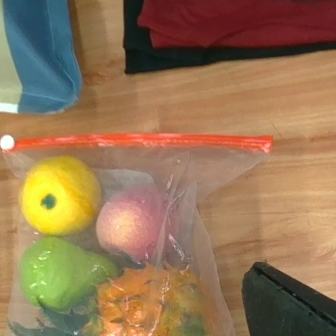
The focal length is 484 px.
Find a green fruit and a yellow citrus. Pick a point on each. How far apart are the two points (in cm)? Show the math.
Green fruit: pixel (61, 274), depth ≈ 42.1 cm
Yellow citrus: pixel (60, 194), depth ≈ 43.2 cm
Gap in the image plane ≈ 7.0 cm
Depth gap = 43.2 - 42.1 = 1.1 cm
Straight-line distance = √(gap in the image plane² + depth gap²) = √(7.0² + 1.1²) = 7.1 cm
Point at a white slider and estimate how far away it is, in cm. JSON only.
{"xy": [7, 143], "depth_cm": 50.0}
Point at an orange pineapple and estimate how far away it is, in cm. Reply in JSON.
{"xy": [150, 330], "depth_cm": 36.5}
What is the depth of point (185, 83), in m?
0.492
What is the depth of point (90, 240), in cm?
43.4
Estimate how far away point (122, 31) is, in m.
0.528
